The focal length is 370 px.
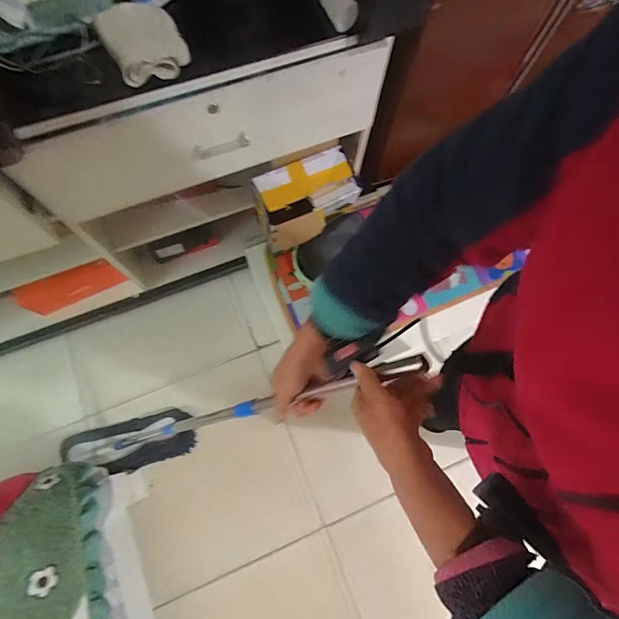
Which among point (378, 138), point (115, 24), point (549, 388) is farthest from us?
point (378, 138)

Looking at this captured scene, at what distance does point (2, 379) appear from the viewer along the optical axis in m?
1.225

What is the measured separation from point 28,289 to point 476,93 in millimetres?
1530

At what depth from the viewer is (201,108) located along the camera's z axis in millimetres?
658

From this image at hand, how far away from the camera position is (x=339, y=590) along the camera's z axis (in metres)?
1.156

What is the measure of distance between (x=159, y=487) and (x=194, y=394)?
0.299m

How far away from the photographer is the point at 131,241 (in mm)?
1057

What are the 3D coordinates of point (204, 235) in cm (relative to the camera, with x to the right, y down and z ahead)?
(-33.9, -23.7, 119.8)

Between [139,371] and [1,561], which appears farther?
[139,371]

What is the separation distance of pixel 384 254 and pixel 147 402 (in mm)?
1146

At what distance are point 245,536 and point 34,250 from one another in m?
0.995

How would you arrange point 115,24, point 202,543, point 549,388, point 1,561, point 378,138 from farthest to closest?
point 378,138
point 202,543
point 1,561
point 115,24
point 549,388

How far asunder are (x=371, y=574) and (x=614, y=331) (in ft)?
4.126

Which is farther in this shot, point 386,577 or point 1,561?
point 386,577

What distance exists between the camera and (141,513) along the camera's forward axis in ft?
3.582

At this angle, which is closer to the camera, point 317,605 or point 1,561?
point 1,561

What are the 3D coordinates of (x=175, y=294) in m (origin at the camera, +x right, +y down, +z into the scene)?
(-0.462, -0.051, 1.288)

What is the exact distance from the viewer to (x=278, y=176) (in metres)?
0.911

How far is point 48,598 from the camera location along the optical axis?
0.659 meters

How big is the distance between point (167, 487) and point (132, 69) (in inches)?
43.23

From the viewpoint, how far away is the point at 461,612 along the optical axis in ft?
0.912

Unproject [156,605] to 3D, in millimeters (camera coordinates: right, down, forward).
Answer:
(-424, 820, 1033)

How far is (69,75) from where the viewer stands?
0.619 meters
